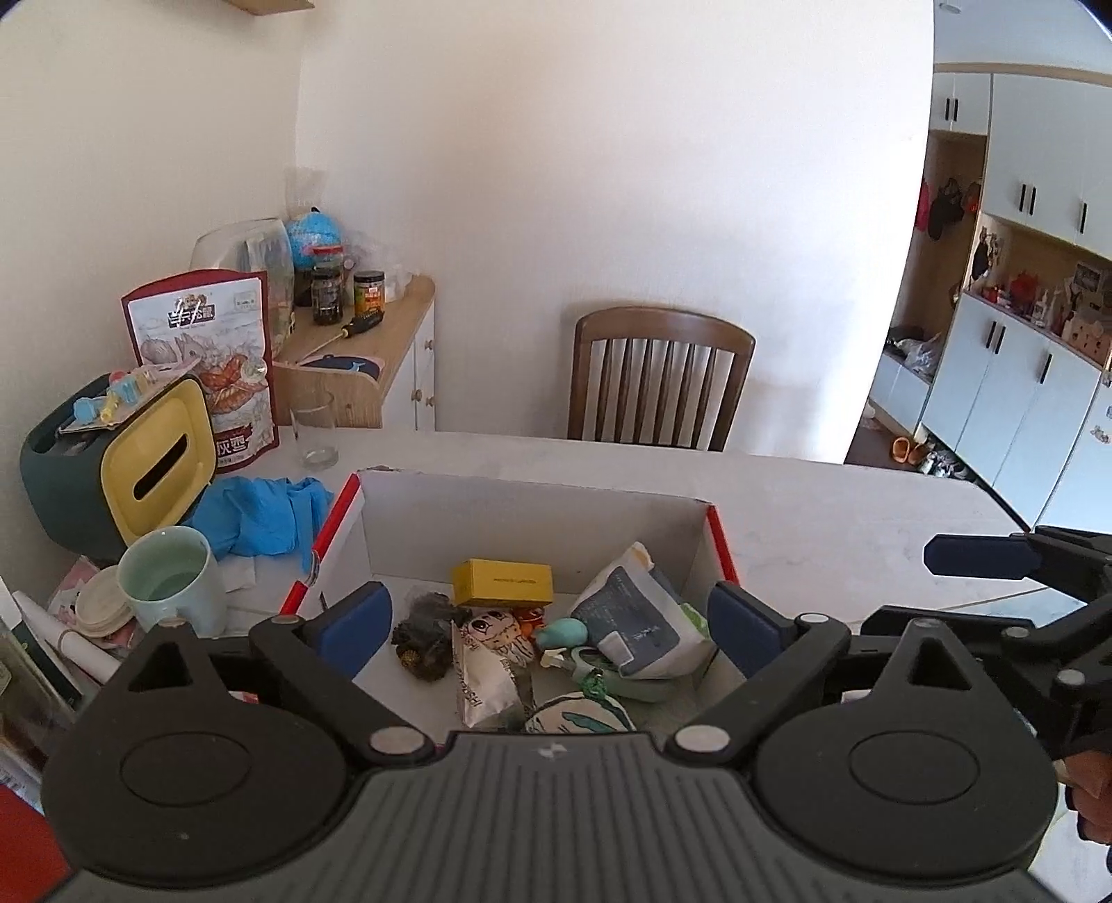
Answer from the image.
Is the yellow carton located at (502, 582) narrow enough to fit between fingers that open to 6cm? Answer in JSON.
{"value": true}

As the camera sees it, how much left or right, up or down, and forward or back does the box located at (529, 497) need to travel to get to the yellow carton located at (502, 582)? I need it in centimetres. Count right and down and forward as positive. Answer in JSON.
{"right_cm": -1.9, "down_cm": 6.2, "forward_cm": -1.6}

